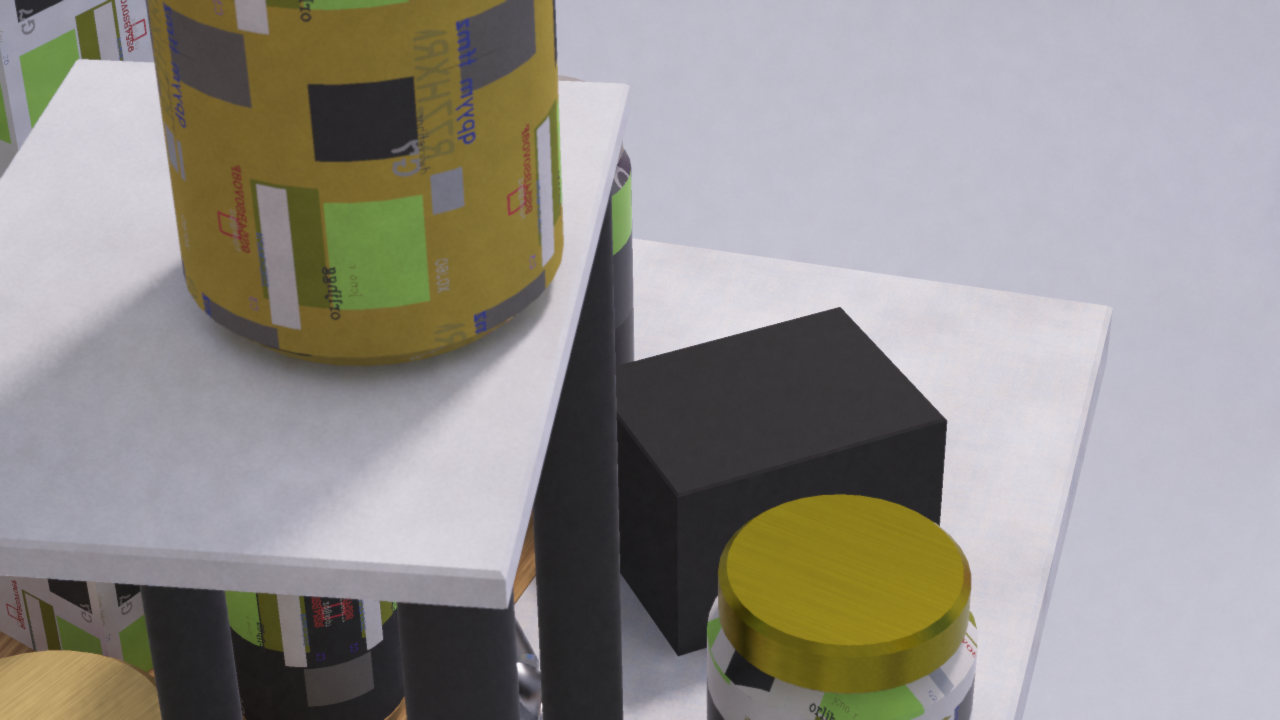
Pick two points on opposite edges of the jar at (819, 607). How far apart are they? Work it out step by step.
Real span: about 6.1 cm
Edges: (712, 607), (969, 607)
Apparent span = 969 - 712 = 257 px
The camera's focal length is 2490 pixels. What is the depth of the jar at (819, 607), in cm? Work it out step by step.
Depth = focal length * real span / apparent span = 2490 * 6.1 / 257 = 59.1 cm
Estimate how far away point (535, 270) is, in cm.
44.8
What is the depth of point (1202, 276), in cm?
260.1
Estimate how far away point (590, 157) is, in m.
0.506
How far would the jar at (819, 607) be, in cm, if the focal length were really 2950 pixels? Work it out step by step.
Depth = focal length * real span / apparent span = 2950 * 6.1 / 257 = 70.0 cm
